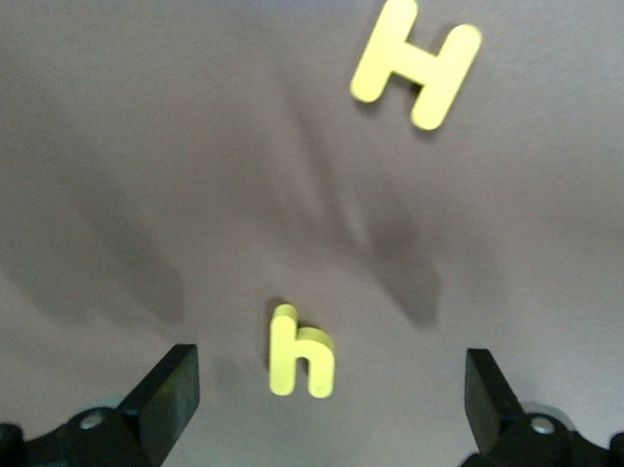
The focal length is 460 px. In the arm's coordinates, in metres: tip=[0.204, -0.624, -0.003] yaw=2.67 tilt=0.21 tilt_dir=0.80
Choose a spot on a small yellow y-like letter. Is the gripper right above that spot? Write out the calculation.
Small yellow y-like letter: pixel (297, 352)
Where the gripper would land: (333, 370)
Error right in the image ≈ -0.012 m
Error up in the image ≈ 0.008 m
Image right, in the arm's axes = (cos(yaw), sin(yaw)) = (cos(2.67), sin(2.67)) = (-0.891, 0.454)
Image up, in the arm's axes = (-sin(yaw), cos(yaw)) = (-0.454, -0.891)
Move = error right × image right + error up × image up = -0.012 × (-0.891, 0.454) + 0.008 × (-0.454, -0.891) = (0.007, -0.013) m
New position = tip + move = (0.204, -0.624) + (0.007, -0.013) = (0.211, -0.637) m
Distance to move = √(0.007² + (-0.013)²) = 0.015 m
Lined up (within 0.02 m)? 0.015 < 0.02, so yes
